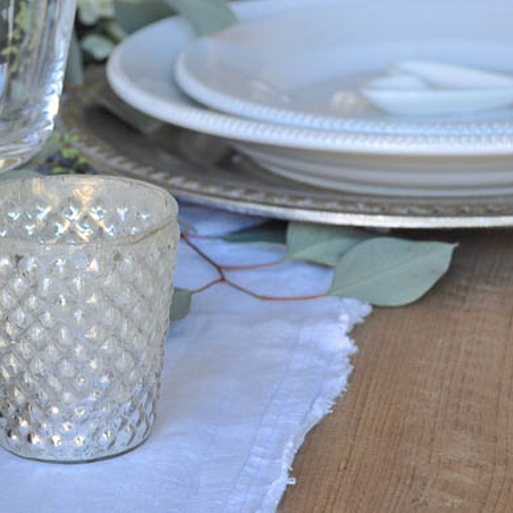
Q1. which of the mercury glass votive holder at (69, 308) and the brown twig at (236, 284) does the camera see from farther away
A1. The brown twig.

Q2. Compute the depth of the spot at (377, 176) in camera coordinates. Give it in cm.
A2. 62.7 cm.

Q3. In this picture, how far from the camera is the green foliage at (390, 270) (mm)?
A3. 584 mm.

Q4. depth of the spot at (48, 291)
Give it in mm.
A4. 478 mm.

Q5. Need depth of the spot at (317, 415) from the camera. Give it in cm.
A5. 51.2 cm.

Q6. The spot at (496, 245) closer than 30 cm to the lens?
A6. Nope.

